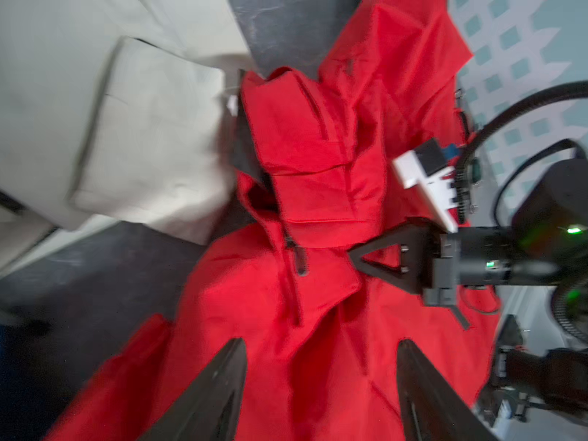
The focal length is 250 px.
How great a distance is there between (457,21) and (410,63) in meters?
0.392

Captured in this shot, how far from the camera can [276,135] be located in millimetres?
210

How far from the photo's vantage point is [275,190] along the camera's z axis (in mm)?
207

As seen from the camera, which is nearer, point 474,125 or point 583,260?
point 583,260

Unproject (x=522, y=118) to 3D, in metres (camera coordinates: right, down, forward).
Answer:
(0.491, -0.204, 0.474)

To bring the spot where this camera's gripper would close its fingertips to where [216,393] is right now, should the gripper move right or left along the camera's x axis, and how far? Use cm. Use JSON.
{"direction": "left", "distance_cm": 3.4}

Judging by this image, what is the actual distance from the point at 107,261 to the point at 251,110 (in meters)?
0.159

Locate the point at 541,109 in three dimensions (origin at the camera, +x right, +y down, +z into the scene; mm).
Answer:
(502, -211, 443)

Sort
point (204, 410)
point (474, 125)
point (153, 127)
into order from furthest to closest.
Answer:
point (474, 125) > point (153, 127) > point (204, 410)

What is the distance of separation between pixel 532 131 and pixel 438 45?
0.392 metres

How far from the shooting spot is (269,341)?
7.83 inches

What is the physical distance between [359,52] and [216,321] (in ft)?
0.818

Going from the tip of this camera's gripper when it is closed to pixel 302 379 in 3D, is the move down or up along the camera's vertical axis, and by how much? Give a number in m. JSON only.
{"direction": "down", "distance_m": 0.075}

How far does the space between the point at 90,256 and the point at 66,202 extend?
60 mm

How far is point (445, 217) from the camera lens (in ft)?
0.721

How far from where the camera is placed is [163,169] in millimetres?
197

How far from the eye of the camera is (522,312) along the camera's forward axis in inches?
19.72

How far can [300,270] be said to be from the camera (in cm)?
20.2

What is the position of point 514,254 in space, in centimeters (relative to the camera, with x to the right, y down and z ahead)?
(20.2, 3.0, 20.6)

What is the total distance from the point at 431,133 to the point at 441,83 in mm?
60

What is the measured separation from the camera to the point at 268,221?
0.197 meters

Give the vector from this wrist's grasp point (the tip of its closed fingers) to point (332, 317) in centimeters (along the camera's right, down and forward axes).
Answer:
(2.7, 3.7, 13.6)

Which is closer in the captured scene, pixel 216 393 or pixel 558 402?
pixel 216 393

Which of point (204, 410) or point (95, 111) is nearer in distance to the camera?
point (204, 410)

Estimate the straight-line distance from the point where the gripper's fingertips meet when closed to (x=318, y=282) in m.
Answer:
0.116

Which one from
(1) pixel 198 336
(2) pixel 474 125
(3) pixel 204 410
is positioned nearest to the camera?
(3) pixel 204 410

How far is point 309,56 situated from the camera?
322mm
